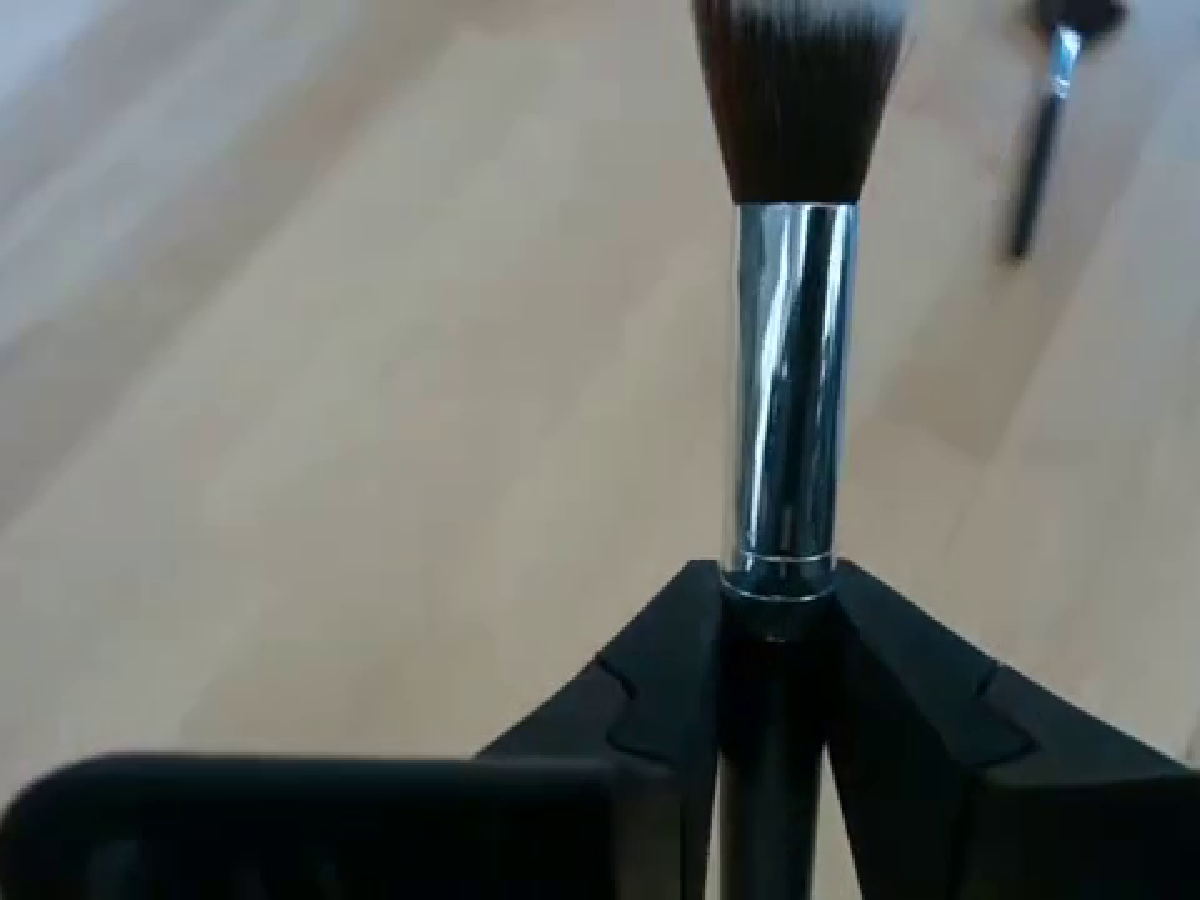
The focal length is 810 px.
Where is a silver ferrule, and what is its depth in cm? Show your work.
Pixel: (796, 236)
Edges: (781, 601), (797, 206)
Size in the image = sqrt((797 - 781)^2 + (601 - 206)^2) = 395 px
Actual size ≈ 4.1 cm
Distance = focal length * actual size / size in the image = 810 * 4.1 / 395 = 8.4 cm
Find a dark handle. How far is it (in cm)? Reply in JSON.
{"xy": [1041, 153], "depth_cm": 34.0}
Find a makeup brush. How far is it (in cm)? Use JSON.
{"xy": [796, 53], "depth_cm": 7.3}
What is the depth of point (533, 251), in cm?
31.6
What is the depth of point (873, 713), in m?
0.08
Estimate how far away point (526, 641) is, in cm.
26.4
